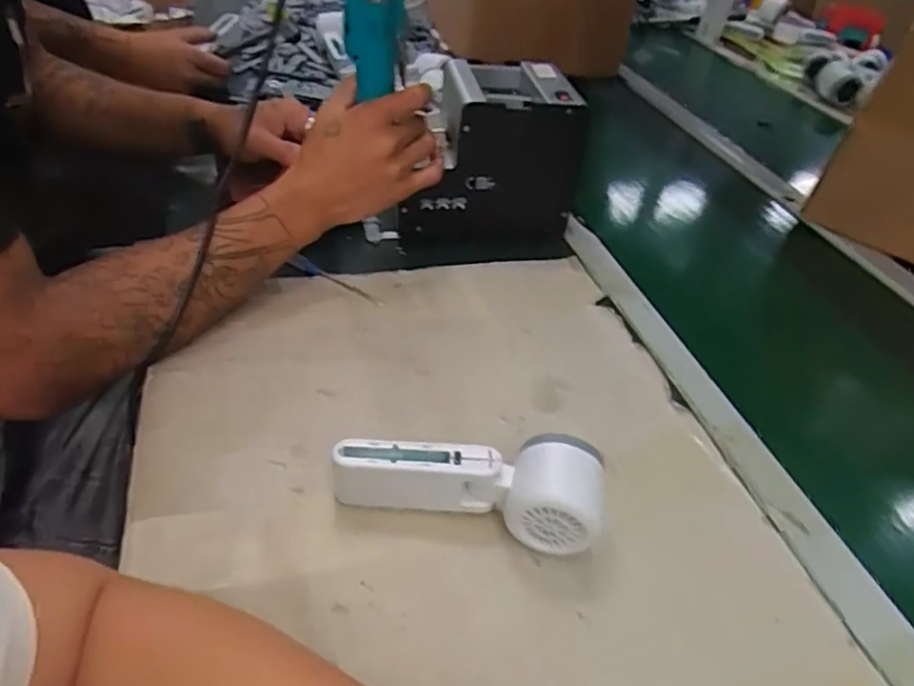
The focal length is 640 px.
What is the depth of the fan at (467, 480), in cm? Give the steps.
Endpoints: (334, 494), (604, 494)
True span ≈ 16.9 cm
Span in pixels = 604 - 334 = 270 px
Depth = focal length * true span / span in pixels = 640 * 16.9 / 270 = 40.1 cm
